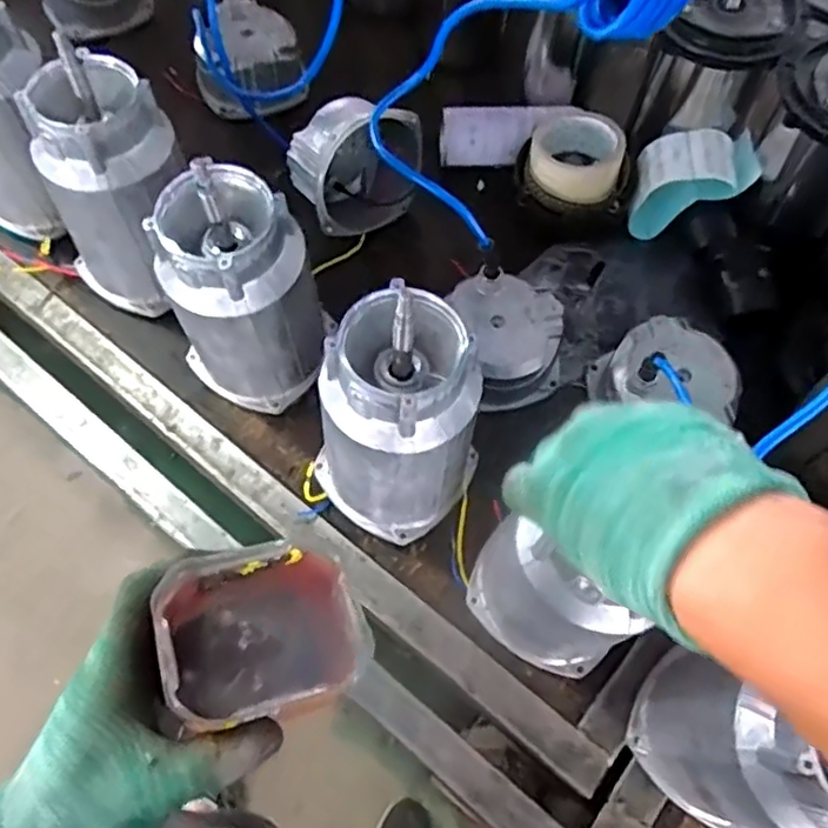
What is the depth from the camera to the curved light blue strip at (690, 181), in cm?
73.4
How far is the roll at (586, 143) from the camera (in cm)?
71.6
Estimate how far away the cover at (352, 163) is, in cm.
75.2
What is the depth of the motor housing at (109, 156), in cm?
65.2
